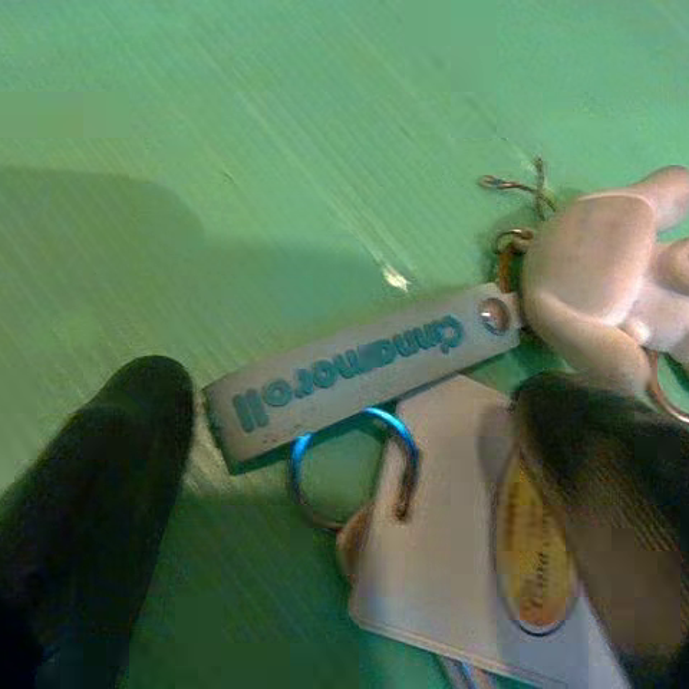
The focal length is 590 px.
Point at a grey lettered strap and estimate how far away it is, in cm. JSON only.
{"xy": [349, 368], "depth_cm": 10.4}
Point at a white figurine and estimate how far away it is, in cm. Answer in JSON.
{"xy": [623, 272], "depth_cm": 10.9}
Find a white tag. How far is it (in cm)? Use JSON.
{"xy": [484, 587], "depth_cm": 9.7}
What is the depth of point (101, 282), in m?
0.112
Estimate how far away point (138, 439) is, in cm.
7.6
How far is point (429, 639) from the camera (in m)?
0.093
